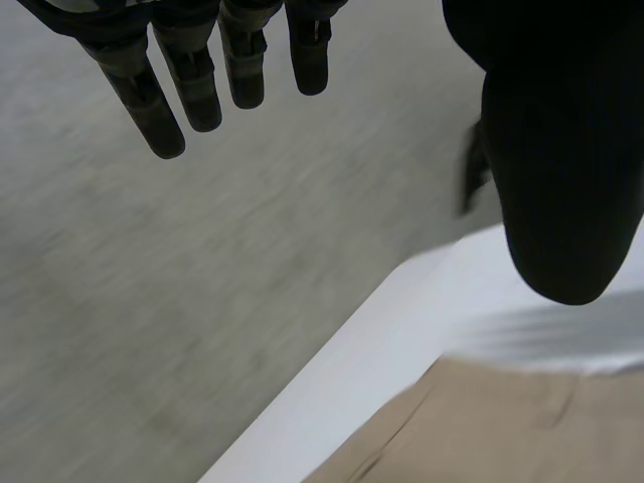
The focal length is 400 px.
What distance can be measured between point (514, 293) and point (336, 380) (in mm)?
290

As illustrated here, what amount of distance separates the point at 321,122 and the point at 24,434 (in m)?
0.780

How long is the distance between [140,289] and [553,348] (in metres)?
0.579

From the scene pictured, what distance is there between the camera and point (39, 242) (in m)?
0.576

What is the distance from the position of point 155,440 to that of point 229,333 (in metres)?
0.195

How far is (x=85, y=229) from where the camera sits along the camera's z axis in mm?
612

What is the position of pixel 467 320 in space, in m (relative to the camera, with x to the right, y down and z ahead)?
(0.192, 0.101, 0.524)

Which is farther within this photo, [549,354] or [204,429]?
[204,429]

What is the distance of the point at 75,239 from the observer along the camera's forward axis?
0.602 meters

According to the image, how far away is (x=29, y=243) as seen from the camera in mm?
569

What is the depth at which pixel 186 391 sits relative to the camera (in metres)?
0.635

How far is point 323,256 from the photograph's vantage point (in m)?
0.850

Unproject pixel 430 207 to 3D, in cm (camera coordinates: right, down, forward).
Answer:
(29.3, -10.1, 108.0)

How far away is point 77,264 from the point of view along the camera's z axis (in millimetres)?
596

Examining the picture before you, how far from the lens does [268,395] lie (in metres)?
0.707

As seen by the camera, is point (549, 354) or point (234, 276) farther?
point (234, 276)

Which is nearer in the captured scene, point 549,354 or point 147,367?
point 549,354

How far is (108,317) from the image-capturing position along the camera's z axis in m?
0.601

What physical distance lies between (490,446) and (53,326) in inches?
22.72

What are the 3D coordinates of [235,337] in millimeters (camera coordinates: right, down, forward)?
(-155, 165, 702)

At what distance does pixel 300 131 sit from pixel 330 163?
100 mm
